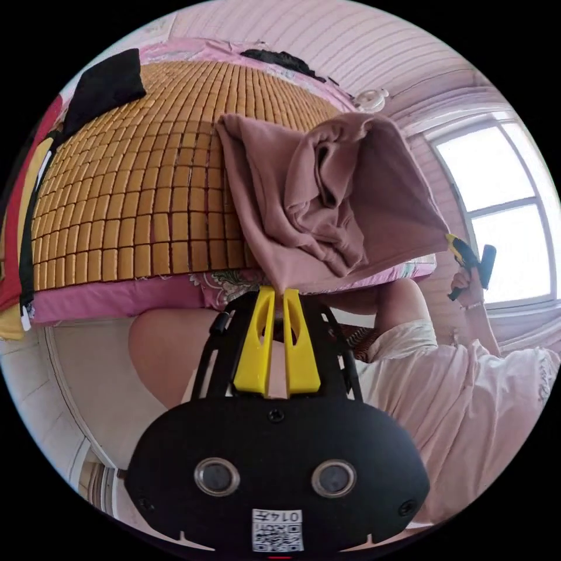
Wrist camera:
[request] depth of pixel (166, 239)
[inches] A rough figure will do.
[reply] 8
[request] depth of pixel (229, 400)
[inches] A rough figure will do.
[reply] 2
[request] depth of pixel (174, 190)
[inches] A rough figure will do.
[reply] 8
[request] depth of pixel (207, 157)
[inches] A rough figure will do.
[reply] 9
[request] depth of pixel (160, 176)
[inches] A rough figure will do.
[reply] 7
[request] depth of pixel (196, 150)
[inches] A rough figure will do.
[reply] 9
